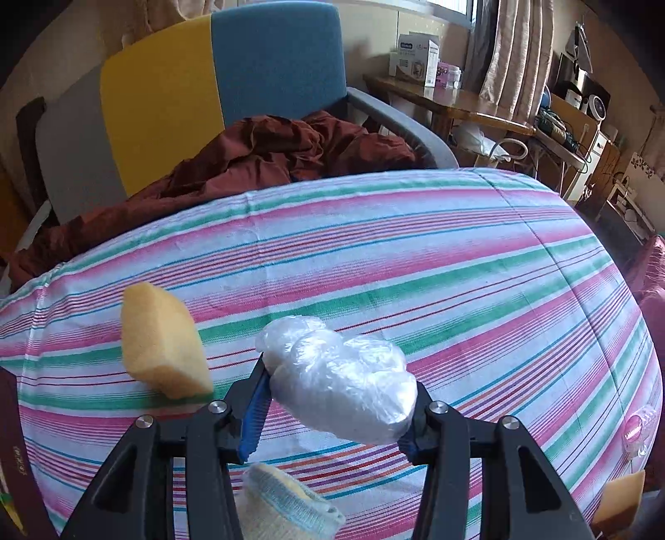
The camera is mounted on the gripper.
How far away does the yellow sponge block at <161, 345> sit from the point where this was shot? Close to 11.7 cm.
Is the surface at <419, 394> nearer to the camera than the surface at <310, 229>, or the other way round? The surface at <419, 394> sits closer.
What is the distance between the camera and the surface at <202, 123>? Estimated at 55.7 cm.
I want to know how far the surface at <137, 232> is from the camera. 24.8 cm.
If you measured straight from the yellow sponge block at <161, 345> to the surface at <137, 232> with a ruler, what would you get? Around 22.1 cm, point to point.
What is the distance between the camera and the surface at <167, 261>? Approximately 21.8 cm.
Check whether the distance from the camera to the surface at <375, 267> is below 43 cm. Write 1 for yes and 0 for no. 1
